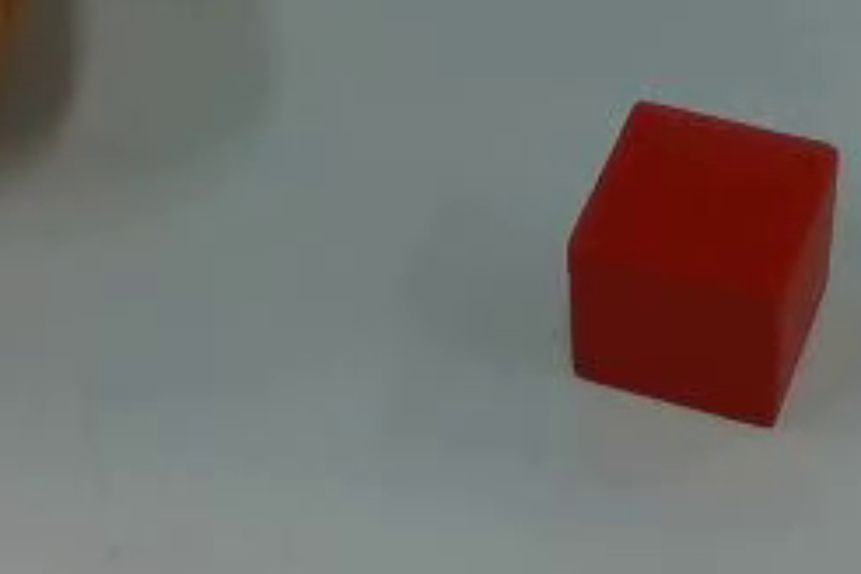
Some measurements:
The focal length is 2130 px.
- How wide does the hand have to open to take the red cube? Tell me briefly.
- To grasp the red cube, the gripper must open about 0.058 metres.
